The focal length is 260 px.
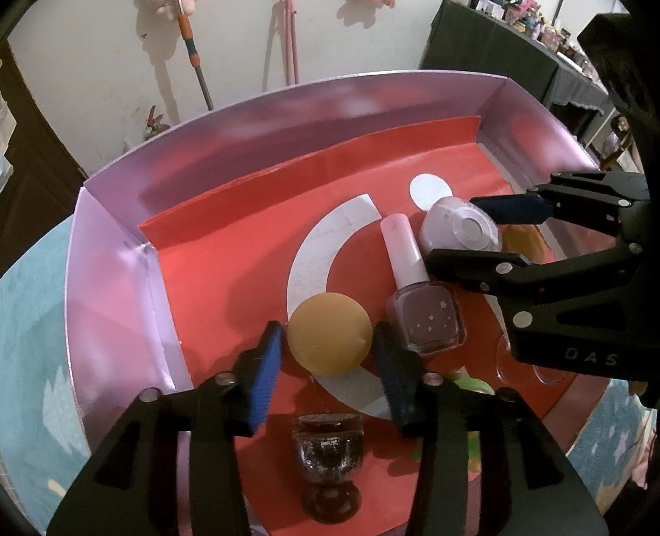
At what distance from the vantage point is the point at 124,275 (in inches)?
4.27

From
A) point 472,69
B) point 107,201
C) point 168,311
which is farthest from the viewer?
point 472,69

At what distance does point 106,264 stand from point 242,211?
0.274 feet

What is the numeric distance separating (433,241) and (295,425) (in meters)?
0.111

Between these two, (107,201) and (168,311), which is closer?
(107,201)

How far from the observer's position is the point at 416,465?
0.100 m

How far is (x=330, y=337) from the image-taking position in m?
0.108

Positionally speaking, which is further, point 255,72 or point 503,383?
point 255,72

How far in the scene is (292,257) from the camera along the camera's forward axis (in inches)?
5.59

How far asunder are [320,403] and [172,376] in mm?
79

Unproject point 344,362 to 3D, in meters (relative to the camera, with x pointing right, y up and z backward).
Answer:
(0.006, -0.040, -0.105)

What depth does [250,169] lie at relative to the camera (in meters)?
0.135

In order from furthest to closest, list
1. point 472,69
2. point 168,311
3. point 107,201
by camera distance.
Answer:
1. point 472,69
2. point 168,311
3. point 107,201

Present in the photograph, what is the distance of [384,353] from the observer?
0.094m

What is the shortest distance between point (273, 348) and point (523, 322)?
0.300 ft

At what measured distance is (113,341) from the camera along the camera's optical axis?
0.081 meters

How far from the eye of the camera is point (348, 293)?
136 millimetres

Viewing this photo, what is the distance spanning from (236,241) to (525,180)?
239 millimetres

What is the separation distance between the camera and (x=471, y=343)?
12.7 cm

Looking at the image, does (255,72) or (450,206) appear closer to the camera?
(450,206)

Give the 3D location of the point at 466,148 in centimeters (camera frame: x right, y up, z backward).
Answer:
(11.1, 9.6, -17.6)

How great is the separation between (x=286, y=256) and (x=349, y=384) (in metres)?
0.075

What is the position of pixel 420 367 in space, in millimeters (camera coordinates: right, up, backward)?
(31, -34, -81)
